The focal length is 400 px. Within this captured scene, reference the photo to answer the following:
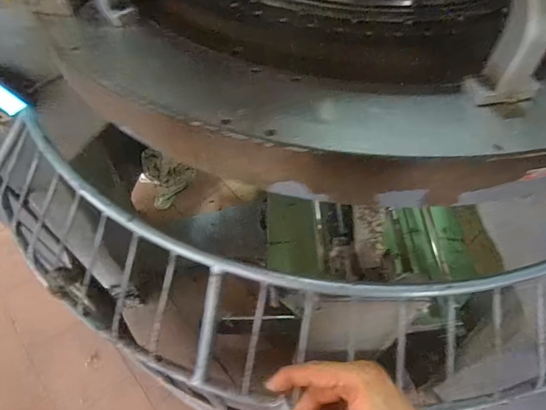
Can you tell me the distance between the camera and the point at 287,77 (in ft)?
1.697

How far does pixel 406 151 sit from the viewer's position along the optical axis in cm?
44.5

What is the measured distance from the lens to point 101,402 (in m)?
1.387

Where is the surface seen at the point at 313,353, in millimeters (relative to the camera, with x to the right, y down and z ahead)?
(95, 340, 935)

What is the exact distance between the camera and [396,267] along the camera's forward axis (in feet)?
2.755

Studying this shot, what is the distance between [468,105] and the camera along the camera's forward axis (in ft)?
1.583

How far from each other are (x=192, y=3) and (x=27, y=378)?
4.955 feet

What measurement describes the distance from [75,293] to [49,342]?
1.048 metres

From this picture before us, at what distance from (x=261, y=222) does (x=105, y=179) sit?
2.076 ft

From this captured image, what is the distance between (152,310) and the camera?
142.0cm

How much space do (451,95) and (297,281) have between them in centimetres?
32.1

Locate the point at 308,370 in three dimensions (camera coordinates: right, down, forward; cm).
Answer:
(3.1, 14.1, 35.0)

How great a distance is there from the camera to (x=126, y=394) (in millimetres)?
1396

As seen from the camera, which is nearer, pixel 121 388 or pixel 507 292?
pixel 507 292

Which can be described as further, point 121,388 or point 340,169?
point 121,388

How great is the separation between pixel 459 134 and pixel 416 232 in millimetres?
1001

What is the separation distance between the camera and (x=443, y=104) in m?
0.490

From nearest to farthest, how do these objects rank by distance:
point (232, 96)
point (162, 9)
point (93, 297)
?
point (232, 96)
point (162, 9)
point (93, 297)

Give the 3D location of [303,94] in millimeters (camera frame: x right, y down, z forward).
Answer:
(39, -142, 507)

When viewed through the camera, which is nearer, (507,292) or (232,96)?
(232,96)

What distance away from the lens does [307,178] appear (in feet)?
1.677

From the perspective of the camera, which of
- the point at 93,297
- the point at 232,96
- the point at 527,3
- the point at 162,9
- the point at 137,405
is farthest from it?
the point at 137,405

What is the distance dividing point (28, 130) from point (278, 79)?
501 millimetres
